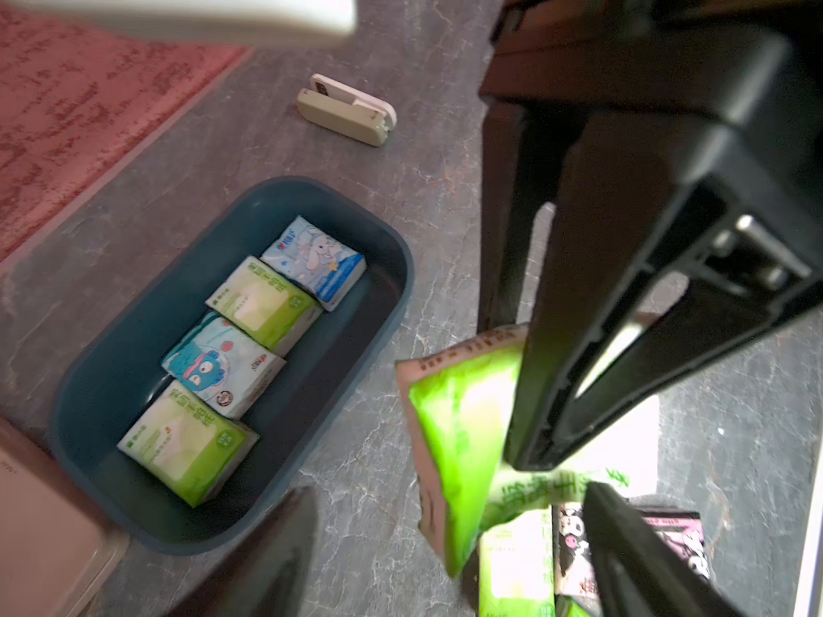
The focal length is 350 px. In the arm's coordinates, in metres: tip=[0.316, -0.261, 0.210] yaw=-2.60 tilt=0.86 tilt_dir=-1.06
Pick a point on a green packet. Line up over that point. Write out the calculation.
Green packet: pixel (184, 442)
Spot straight below the gripper: (450, 502)
Offset right in the image: about -0.186 m
Offset up in the image: about 0.022 m
Image right, in the arm's axes = (cos(yaw), sin(yaw)) = (cos(-2.60), sin(-2.60)) = (-0.857, -0.516)
Image up, in the arm's axes = (-sin(yaw), cos(yaw)) = (0.516, -0.857)
Move = offset right * image right + offset up * image up = -0.186 * (-0.857, -0.516) + 0.022 * (0.516, -0.857) = (0.171, 0.077) m
Goal = tip + move = (0.316, -0.261) + (0.171, 0.077) = (0.487, -0.184) m
Distance to move = sqrt(0.171^2 + 0.077^2) = 0.188 m
Lined up before moving (within 0.02 m)? 0.188 >= 0.02, so no
